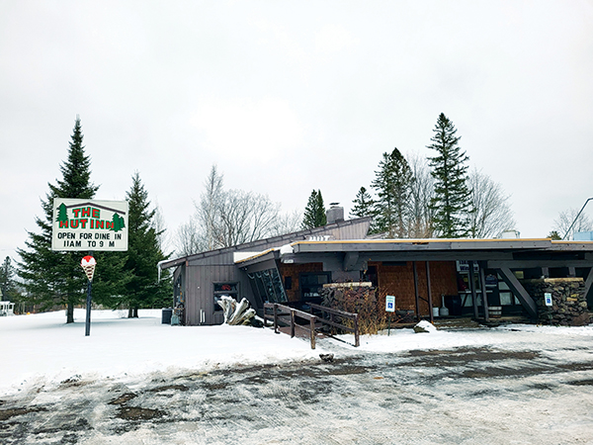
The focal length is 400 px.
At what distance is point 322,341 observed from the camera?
11445mm

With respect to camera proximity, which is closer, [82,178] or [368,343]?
[368,343]

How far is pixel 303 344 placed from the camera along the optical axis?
10.8m

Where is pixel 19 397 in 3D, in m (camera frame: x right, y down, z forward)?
(-4.64, 2.92, 6.61)

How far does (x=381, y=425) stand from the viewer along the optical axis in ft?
15.6

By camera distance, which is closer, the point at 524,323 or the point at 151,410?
the point at 151,410

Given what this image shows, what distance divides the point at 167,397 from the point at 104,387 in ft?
5.48

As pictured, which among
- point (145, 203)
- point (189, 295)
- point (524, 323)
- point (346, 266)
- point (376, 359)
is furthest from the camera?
point (145, 203)

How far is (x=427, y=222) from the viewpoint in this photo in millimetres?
36750

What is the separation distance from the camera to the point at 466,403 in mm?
5527

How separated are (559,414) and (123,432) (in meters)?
5.39

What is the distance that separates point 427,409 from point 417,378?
1.99m

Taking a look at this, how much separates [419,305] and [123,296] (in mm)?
18463

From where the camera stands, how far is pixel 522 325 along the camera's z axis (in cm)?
1531

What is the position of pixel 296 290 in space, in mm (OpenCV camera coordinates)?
(-21, 2867, 16734)

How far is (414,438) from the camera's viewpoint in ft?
14.0

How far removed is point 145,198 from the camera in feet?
98.8

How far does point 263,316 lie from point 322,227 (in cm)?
655

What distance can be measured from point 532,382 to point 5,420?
26.4 ft

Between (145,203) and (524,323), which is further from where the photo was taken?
(145,203)

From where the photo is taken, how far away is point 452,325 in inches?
599

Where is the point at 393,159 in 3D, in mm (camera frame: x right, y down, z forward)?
(10168, -6555, 41281)

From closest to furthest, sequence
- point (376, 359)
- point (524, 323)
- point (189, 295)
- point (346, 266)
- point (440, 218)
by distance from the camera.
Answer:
point (376, 359) → point (346, 266) → point (524, 323) → point (189, 295) → point (440, 218)
